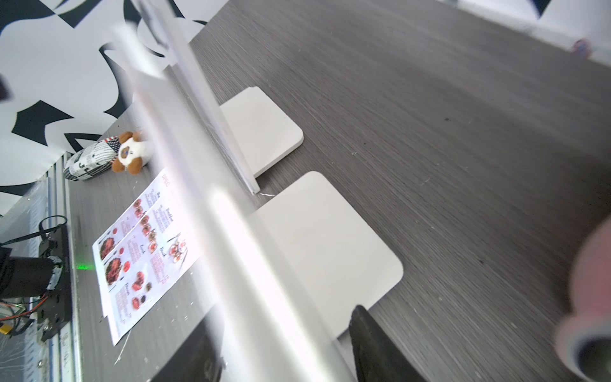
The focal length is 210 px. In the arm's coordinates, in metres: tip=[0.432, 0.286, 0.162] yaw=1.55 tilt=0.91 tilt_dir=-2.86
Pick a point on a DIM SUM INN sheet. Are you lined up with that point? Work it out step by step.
DIM SUM INN sheet: at (141, 264)
Where the gripper would land if lowered vertically: (344, 300)
Error right in the picture: about -0.310 m
Error up in the picture: about 0.038 m
Picture right, in the arm's axes = (cos(yaw), sin(yaw)) = (cos(1.55), sin(1.55)) = (0.021, 1.000)
Picture up, in the arm's axes = (-sin(yaw), cos(yaw)) = (-1.000, 0.021)
Move = error right * picture right + error up * picture up = -0.310 * (0.021, 1.000) + 0.038 * (-1.000, 0.021) = (-0.045, -0.309) m
Goal = tip + move = (0.432, 0.286) + (-0.045, -0.309) = (0.387, -0.023) m
Distance to move = sqrt((-0.045)^2 + (-0.309)^2) = 0.312 m
Lined up (within 0.02 m)? 0.312 >= 0.02, so no
